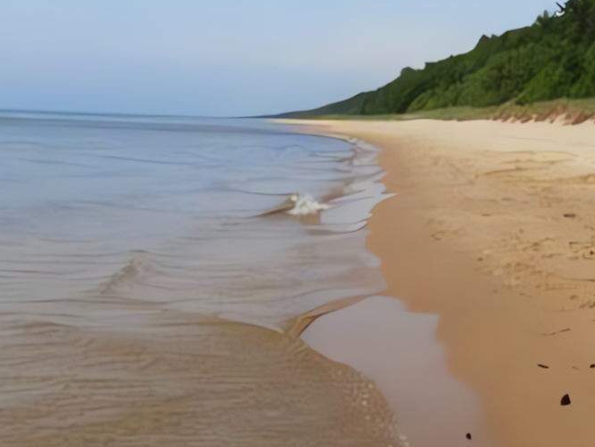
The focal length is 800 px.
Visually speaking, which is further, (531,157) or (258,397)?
(531,157)

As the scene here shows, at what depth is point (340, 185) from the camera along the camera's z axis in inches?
742

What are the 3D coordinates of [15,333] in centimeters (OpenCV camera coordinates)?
(-180, 74, 606)

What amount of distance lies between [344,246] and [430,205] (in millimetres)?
3103

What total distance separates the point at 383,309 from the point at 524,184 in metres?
8.68

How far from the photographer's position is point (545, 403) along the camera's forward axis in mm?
4082

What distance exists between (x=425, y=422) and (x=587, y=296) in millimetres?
2362

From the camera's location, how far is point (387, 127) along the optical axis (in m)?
69.5

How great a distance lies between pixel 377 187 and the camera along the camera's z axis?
17131mm

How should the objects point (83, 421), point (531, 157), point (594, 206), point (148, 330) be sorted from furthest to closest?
point (531, 157) → point (594, 206) → point (148, 330) → point (83, 421)

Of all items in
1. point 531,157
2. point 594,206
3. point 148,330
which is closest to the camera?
point 148,330

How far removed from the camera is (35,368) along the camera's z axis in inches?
208

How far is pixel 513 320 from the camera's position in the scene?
5.64 metres

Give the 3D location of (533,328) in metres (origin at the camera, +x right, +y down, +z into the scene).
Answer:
(1.65, 0.74, 5.38)

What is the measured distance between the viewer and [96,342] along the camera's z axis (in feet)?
19.0

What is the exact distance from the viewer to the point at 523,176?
1597 cm

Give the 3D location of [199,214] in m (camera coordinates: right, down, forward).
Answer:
(-1.36, -0.14, 12.92)

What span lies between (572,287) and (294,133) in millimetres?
70331

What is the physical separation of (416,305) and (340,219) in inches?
223

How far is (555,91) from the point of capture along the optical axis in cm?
5327

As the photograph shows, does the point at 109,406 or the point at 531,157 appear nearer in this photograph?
the point at 109,406

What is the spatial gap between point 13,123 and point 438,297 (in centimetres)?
8198

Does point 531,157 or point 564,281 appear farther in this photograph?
point 531,157
